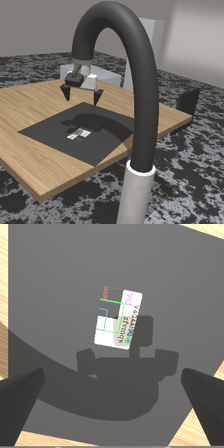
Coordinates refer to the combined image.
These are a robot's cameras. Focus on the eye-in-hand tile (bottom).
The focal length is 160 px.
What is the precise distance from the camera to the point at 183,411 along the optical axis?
11.74 inches

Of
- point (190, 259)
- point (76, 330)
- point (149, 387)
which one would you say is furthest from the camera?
point (149, 387)

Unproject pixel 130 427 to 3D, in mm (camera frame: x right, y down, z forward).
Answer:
(37, 182, 321)

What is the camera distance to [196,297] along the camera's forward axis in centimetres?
21.3

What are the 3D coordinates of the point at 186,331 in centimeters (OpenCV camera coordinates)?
(10.8, -0.6, 23.3)

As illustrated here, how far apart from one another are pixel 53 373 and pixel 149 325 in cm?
17.7

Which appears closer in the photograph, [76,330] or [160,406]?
[76,330]

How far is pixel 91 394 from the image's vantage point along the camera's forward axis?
289mm

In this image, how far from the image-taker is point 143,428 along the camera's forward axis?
0.321 m

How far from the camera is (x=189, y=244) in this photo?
0.189 meters

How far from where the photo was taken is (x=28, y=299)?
223 mm

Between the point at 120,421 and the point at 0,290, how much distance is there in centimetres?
29.9

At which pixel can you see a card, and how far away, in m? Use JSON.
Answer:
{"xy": [117, 317], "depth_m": 0.228}

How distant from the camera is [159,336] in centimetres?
23.8

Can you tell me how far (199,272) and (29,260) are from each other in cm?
21.2

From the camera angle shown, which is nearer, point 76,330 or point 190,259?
point 190,259

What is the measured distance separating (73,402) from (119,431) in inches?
4.55

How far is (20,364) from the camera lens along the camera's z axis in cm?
26.7
